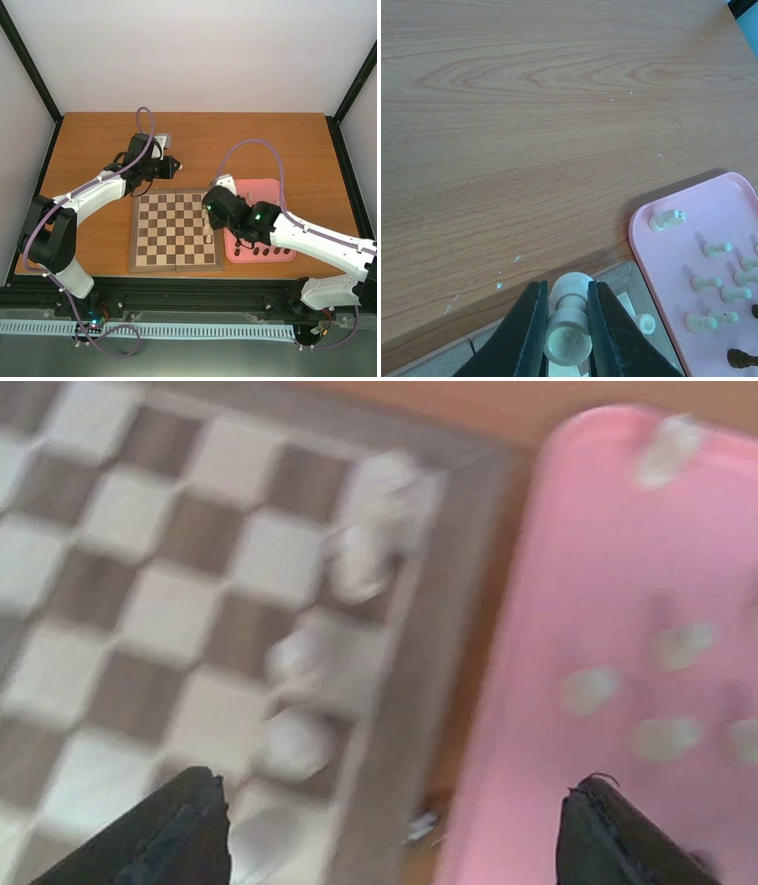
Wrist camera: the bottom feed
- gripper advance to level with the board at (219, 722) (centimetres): 11
